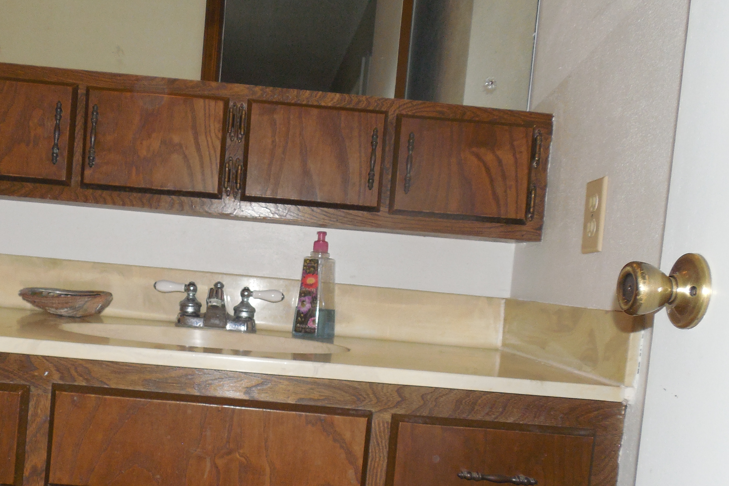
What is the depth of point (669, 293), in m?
0.708
